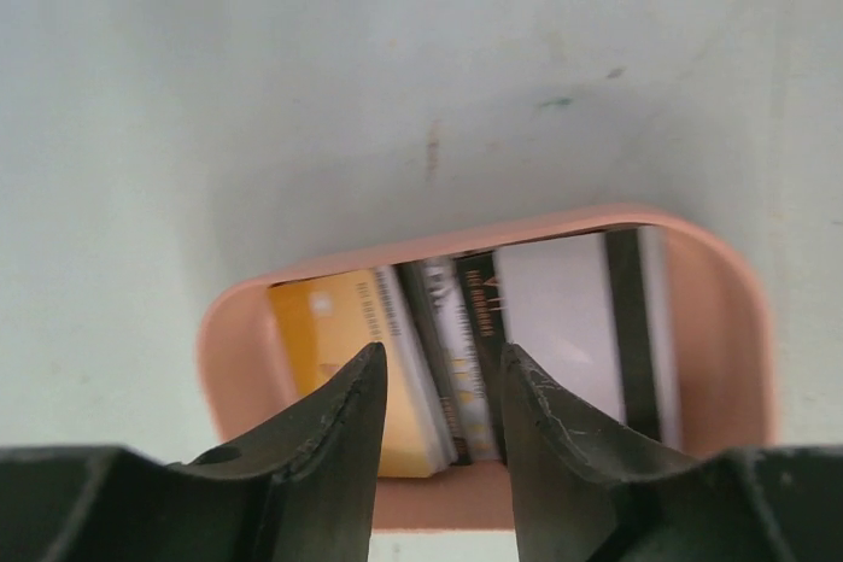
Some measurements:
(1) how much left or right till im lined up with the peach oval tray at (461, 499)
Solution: Right 0.7 cm.
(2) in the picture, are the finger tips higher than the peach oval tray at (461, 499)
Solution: Yes.
